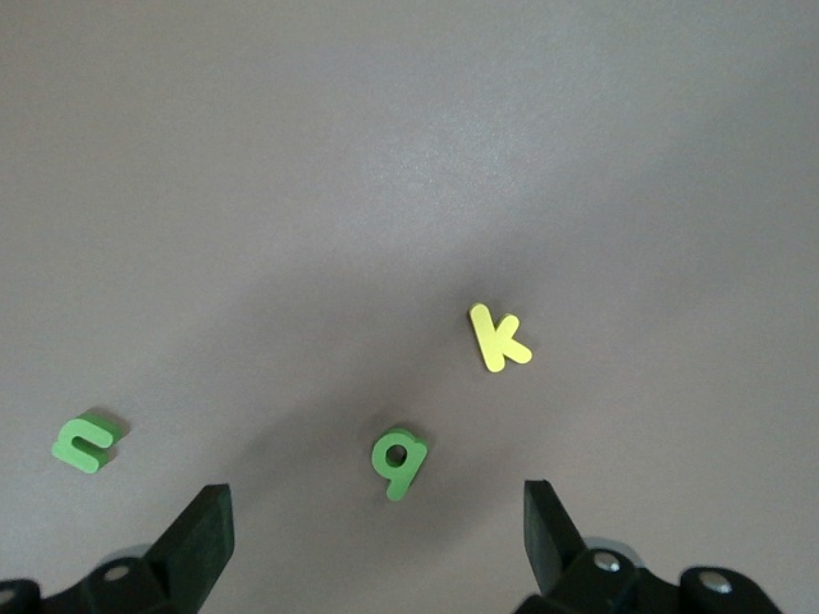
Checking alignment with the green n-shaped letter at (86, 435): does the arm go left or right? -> left
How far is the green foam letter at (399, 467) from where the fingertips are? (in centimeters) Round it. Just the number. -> 8
